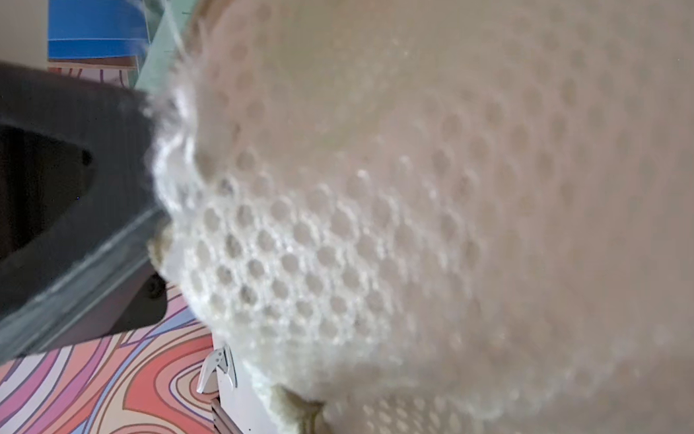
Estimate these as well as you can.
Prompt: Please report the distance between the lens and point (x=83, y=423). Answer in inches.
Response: The camera is 25.3 inches from point (x=83, y=423).

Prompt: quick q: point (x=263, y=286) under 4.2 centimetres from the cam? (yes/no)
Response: No

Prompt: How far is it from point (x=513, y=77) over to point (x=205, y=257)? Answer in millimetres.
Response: 50 millimetres

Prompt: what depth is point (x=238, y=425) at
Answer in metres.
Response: 0.630 metres from the camera.

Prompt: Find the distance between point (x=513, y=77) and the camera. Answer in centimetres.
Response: Depth: 6.0 centimetres.

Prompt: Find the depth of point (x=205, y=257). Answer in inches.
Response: I'd estimate 2.6 inches.

